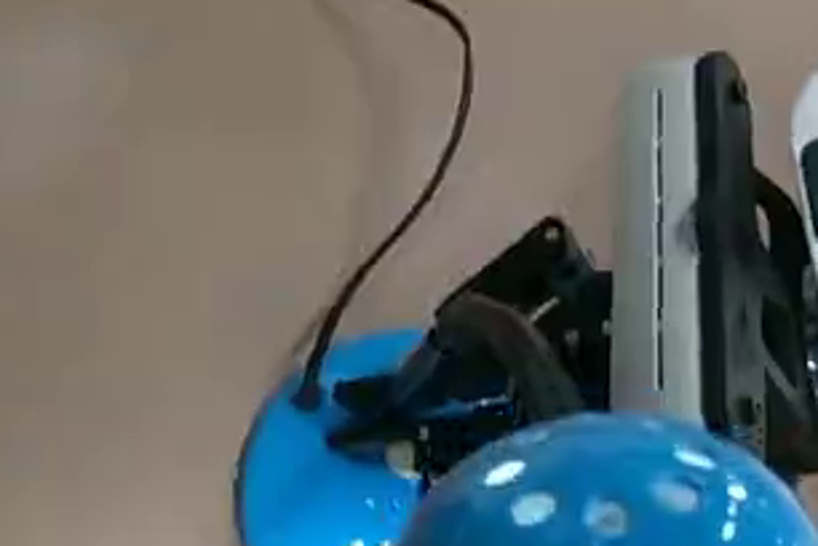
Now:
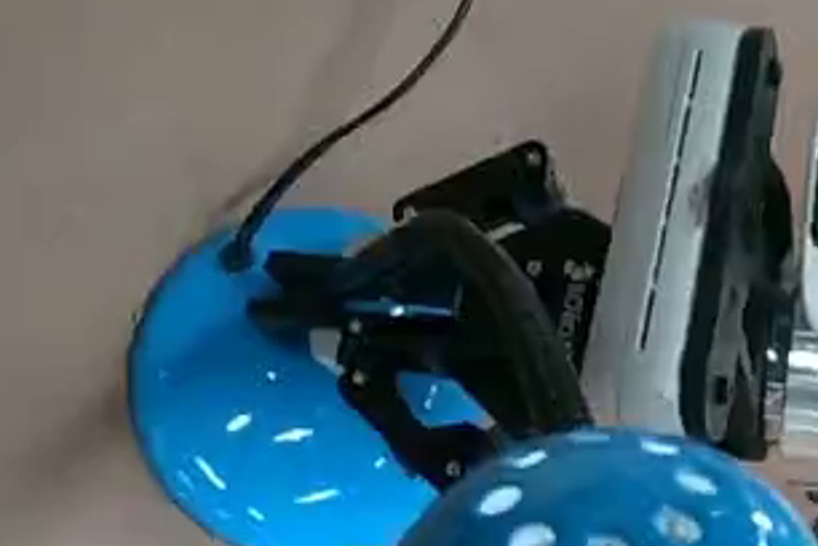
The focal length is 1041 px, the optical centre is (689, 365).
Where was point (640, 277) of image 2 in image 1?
[645, 318]
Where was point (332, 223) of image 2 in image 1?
[385, 344]
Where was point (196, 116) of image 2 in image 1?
[245, 278]
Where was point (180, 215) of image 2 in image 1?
[252, 373]
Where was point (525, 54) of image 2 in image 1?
[537, 136]
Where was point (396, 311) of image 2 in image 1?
[464, 410]
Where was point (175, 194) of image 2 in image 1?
[242, 354]
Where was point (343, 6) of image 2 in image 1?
[356, 140]
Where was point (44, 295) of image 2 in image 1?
[147, 478]
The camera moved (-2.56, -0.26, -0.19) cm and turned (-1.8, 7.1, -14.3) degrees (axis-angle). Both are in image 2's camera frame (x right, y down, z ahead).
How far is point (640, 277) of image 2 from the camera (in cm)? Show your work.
Match in image 1: (645, 318)
Lens distortion: small
Corrected for the turn = (645, 318) rotated by (1.8, -7.1, 14.3) degrees = (533, 259)
Disparity in x = 533 − 640 = -107 px
Pixels from centre = 533 − 689 = -156 px
Depth = (focal length × move right − pixels from centre × move ahead) / disparity = (1041 × (-2.56) − (-156) × (-0.19)) / (-107) = (-2664.96 − 29.64) / (-107) = -2694.6 / (-107) = 25.2 cm
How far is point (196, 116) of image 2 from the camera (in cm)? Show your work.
Match in image 1: (245, 278)
Lens distortion: small
Corrected for the turn = (245, 278) rotated by (1.8, -7.1, 14.3) degrees = (125, 108)
Disparity in x = 125 − 196 = -71 px
Pixels from centre = 125 − 689 = -564 px
Depth = (focal length × move right − pixels from centre × move ahead) / disparity = (1041 × (-2.56) − (-564) × (-0.19)) / (-71) = (-2664.96 − 107.16) / (-71) = -2772.12 / (-71) = 39.0 cm
